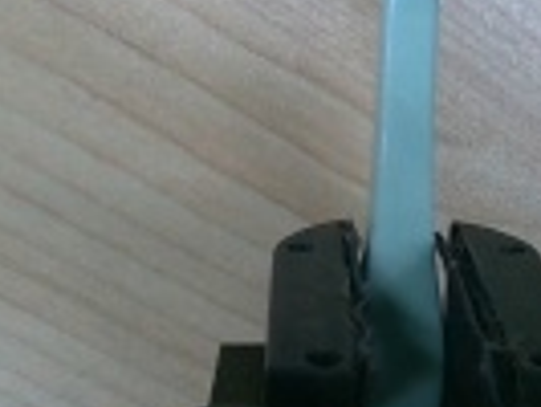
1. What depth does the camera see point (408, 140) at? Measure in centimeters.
10.2 cm
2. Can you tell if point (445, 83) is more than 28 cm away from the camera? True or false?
False
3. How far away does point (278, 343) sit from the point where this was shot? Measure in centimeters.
8.2 cm
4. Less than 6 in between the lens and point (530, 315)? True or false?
True
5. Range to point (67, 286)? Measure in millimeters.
144 mm
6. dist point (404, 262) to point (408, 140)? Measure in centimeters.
1.4 cm
